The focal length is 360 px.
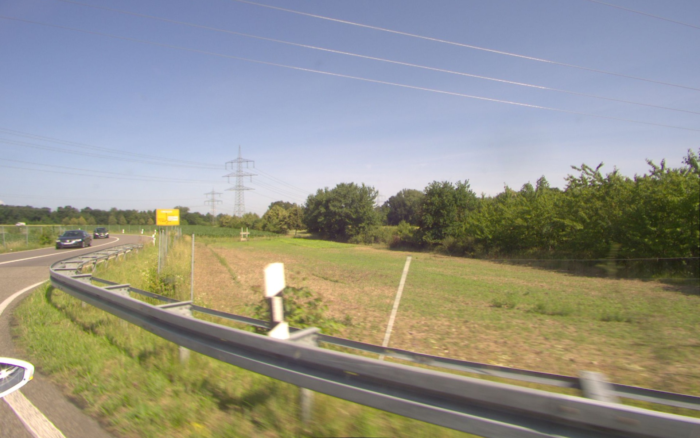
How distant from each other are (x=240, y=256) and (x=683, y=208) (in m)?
30.6

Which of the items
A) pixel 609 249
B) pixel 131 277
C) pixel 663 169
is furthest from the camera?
pixel 609 249

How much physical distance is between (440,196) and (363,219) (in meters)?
17.2

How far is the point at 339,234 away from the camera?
5756cm

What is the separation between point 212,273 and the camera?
19.1 meters

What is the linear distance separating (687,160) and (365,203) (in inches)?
1545

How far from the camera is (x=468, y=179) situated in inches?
1490

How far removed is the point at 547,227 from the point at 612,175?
6.40 m

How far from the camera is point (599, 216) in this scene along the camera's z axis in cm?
1994

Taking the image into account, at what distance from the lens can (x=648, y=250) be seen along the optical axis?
17678mm

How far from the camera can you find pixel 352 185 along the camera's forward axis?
61.1 m

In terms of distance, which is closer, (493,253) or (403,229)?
(493,253)

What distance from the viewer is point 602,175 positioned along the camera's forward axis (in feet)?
69.3

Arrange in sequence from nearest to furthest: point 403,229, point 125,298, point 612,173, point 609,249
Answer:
1. point 125,298
2. point 609,249
3. point 612,173
4. point 403,229

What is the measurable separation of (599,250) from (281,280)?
1797cm

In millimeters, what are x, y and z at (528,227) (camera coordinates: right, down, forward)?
(13165, 118, 26552)

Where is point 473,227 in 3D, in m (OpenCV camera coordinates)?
(10.49, 0.15, 30.52)

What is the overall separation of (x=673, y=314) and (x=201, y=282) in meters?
17.2

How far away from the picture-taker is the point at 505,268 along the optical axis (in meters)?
21.2

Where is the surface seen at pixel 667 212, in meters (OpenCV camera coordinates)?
(15.16, -0.59, 17.13)

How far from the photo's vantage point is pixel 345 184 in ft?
202

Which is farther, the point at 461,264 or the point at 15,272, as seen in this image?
the point at 461,264

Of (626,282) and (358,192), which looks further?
(358,192)
